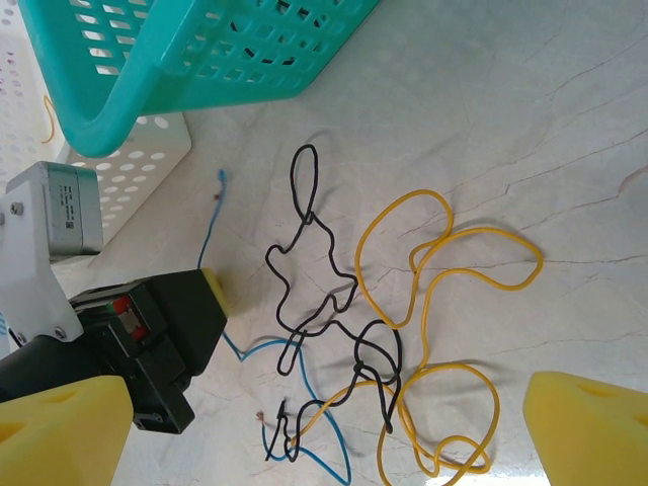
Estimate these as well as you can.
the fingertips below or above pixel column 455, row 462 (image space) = above
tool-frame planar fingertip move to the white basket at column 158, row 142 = left by 0.105 m / up by 0.019 m
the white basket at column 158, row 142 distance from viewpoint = 0.253 m
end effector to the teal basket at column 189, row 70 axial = 0.078 m
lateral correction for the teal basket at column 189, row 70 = left
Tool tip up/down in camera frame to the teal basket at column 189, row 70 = up
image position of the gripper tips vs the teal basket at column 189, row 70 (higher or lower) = lower
